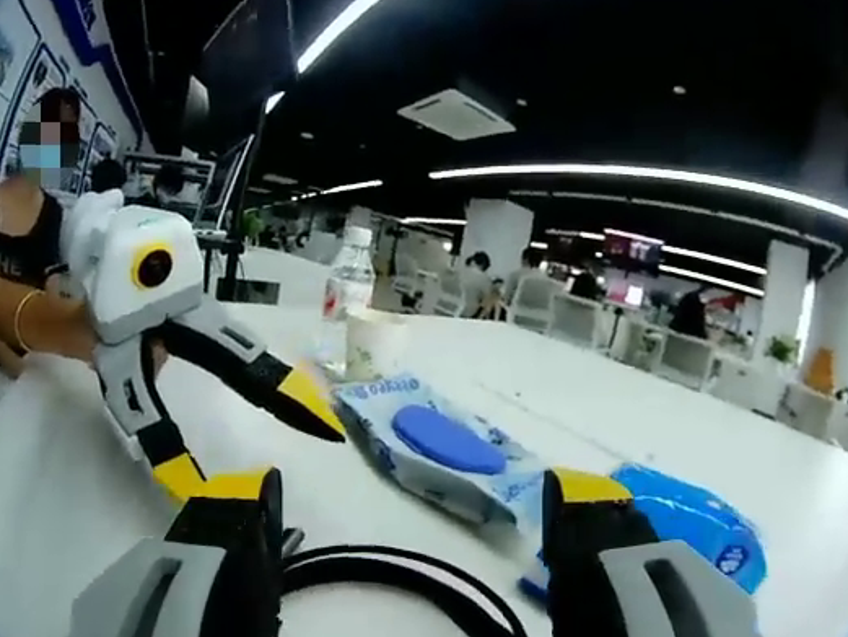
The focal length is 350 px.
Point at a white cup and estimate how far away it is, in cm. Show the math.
Pixel: (376, 334)
Opposite edges: (347, 345), (406, 345)
Apparent span = 406 - 347 = 59 px
Real span: about 6.3 cm
Depth = focal length * real span / apparent span = 350 * 6.3 / 59 = 37.4 cm
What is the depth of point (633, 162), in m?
3.25
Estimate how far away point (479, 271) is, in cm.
379.9
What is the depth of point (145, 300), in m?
0.15
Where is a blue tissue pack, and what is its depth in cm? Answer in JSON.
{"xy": [441, 452], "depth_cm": 24.1}
